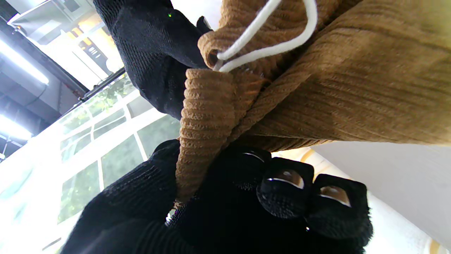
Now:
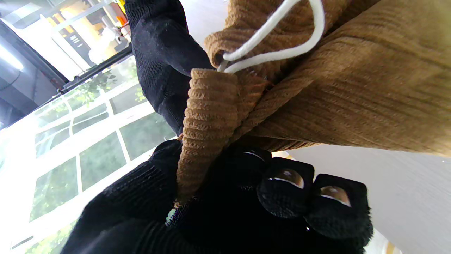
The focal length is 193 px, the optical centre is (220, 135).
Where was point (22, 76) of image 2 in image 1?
[48, 89]
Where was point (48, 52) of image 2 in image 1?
[69, 65]
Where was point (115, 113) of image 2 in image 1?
[132, 116]
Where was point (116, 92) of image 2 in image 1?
[133, 97]
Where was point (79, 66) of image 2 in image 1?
[98, 76]
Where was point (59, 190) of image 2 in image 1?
[83, 193]
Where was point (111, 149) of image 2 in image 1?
[130, 152]
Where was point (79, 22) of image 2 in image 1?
[96, 34]
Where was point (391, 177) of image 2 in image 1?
[434, 166]
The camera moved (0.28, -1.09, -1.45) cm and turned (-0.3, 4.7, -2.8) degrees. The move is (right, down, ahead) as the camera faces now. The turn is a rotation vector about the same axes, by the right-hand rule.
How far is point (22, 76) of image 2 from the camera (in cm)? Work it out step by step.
Match in image 1: (48, 89)
Lens distortion: small
Without the rotation = (48, 89) rotated by (0.3, -4.7, 2.8) degrees = (20, 75)
Disparity in x = 20 − 22 = -2 px, too small to triangulate
Depth ≈ 310.8 cm
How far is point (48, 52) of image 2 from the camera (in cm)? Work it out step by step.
Match in image 1: (69, 65)
Lens distortion: small
Without the rotation = (69, 65) rotated by (0.3, -4.7, 2.8) degrees = (45, 51)
Disparity in x = 45 − 48 = -3 px, too small to triangulate
Depth ≈ 254.8 cm
